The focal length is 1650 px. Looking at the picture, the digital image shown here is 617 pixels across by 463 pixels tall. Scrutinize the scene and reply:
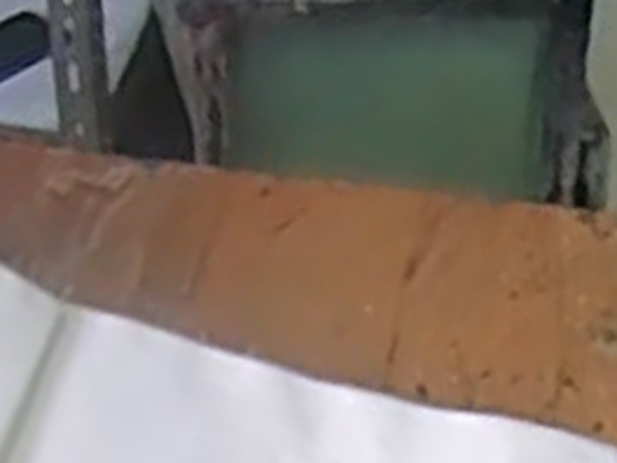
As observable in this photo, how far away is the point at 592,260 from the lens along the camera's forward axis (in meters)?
0.90

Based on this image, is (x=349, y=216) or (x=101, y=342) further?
(x=349, y=216)

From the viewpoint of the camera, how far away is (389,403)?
78.8 centimetres

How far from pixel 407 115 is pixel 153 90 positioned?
0.836 feet

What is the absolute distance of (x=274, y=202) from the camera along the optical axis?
916mm

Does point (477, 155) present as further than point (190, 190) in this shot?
Yes

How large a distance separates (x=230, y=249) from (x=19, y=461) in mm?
229

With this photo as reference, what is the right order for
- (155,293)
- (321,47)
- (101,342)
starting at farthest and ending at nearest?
(321,47)
(155,293)
(101,342)

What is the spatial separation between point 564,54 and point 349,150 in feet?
0.81

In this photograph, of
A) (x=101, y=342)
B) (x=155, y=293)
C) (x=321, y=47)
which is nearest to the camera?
(x=101, y=342)

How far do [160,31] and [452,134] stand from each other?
1.057ft

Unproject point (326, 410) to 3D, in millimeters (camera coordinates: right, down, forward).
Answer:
(8, 83, 773)

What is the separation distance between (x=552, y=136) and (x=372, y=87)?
220 millimetres

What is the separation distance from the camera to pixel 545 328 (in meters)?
0.86

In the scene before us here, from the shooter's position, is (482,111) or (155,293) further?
(482,111)

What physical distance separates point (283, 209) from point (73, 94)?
689 mm

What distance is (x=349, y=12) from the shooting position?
5.318 feet

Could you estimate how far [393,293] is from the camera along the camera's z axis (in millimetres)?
869

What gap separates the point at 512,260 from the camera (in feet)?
2.94

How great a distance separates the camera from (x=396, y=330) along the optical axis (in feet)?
2.79

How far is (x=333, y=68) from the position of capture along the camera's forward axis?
163.5 centimetres

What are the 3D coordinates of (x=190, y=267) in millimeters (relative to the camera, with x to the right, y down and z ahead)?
(-62, 19, 882)

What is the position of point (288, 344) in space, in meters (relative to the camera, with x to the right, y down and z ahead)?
(-0.010, 0.058, 0.845)
